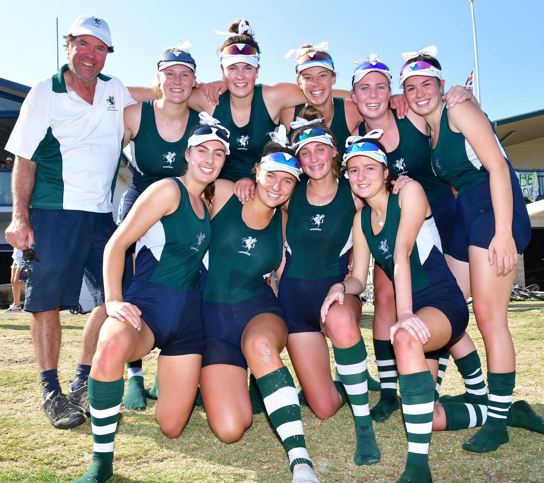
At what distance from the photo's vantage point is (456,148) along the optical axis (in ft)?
12.0

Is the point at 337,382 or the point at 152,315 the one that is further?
the point at 337,382

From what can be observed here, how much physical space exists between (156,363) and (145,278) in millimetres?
2713

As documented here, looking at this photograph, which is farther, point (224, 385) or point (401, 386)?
point (224, 385)

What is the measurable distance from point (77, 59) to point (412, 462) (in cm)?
425

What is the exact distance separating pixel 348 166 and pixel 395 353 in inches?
59.1

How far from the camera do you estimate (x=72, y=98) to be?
169 inches

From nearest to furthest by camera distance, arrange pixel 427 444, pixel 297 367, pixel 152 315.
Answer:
pixel 427 444
pixel 152 315
pixel 297 367

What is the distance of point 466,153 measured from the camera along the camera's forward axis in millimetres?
3619

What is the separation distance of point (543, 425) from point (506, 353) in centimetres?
73

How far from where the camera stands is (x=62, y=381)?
4949 mm

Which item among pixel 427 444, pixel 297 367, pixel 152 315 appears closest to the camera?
pixel 427 444

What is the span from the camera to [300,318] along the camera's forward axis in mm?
4168

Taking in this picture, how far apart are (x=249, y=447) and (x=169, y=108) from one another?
3054 mm

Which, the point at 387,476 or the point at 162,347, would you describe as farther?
the point at 162,347

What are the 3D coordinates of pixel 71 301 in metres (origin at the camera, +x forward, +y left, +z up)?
(4.17, 1.79, -0.53)

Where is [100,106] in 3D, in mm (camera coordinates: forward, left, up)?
(4398, 1614, 1270)

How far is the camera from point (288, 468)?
3092mm

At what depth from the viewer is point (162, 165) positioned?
446 cm

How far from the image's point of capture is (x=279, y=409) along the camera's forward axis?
2971 millimetres

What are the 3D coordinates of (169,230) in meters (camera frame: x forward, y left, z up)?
(3.56, 0.78, 0.08)

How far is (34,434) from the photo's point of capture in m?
3.58

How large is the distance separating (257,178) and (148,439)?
223cm
